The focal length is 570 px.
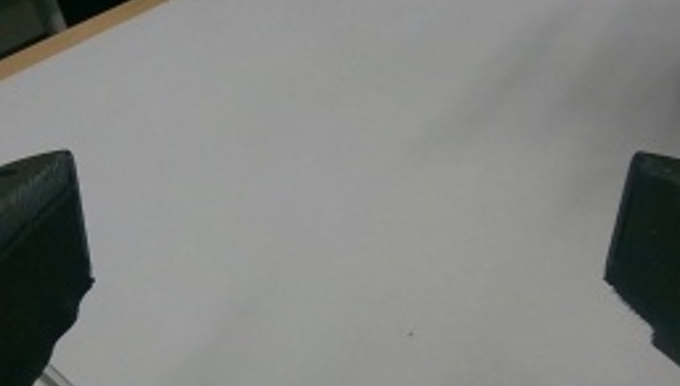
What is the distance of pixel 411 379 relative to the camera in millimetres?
187

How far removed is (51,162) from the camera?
0.281 feet

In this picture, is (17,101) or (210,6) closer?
(17,101)

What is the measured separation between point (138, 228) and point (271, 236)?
0.210 feet

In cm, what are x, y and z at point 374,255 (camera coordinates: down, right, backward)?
(2.5, 1.4, -23.4)

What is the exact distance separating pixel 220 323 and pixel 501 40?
0.903ft

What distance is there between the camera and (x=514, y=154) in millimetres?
282

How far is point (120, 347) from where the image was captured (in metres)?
0.205

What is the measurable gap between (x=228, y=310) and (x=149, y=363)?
0.112 feet

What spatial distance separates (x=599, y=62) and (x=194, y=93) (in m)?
0.249

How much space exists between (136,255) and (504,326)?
0.153 meters

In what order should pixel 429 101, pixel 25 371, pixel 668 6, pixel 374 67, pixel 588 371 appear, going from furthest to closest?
pixel 668 6 > pixel 374 67 > pixel 429 101 > pixel 588 371 > pixel 25 371

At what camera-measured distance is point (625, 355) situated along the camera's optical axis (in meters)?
0.189

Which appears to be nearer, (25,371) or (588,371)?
(25,371)

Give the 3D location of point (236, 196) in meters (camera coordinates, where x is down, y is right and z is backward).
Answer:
(0.002, -0.050, -0.273)

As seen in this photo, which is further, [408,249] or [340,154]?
[340,154]

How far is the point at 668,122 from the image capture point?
0.965 feet

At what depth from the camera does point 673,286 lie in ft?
0.274

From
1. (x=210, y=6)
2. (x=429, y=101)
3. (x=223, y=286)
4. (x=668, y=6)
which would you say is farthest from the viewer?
(x=210, y=6)

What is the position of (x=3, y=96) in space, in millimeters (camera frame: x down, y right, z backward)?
(-68, -237, -389)

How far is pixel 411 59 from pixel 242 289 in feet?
0.703

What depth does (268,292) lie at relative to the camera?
22.2 centimetres

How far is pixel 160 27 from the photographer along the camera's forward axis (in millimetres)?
469
